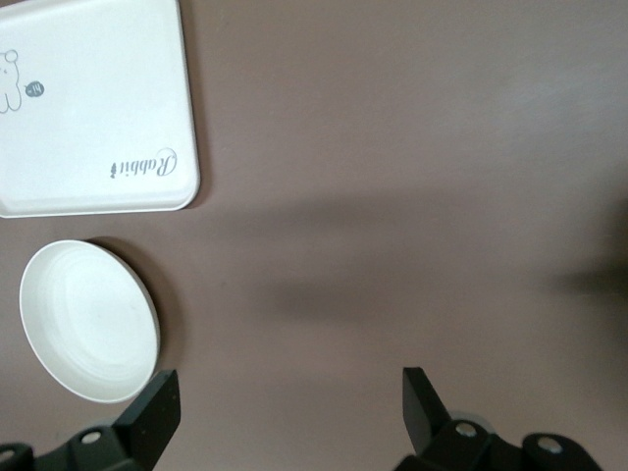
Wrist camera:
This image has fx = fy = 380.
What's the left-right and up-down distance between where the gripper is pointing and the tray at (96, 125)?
21.8 centimetres left and 15.0 centimetres up

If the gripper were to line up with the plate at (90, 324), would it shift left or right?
left

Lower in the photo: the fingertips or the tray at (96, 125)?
the fingertips

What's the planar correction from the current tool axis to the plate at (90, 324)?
25.8 centimetres left and 7.8 centimetres down

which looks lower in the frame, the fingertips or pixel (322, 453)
pixel (322, 453)

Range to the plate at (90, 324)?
45.3 centimetres

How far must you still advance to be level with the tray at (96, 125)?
25.3 centimetres

